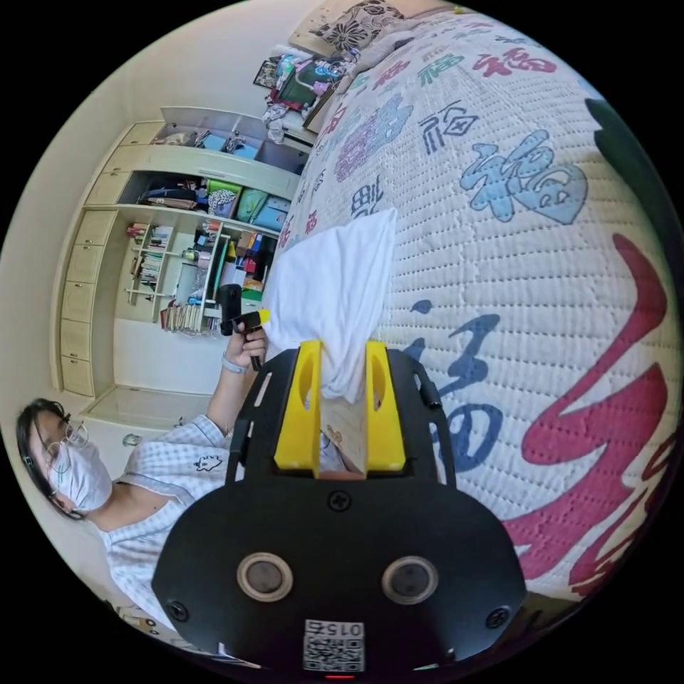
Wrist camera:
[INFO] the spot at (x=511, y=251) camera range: 7.3 centimetres
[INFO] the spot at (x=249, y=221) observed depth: 174.0 centimetres
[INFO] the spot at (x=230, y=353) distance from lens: 40.9 centimetres
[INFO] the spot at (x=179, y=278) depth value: 171.8 centimetres
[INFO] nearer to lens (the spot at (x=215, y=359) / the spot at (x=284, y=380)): The spot at (x=284, y=380)
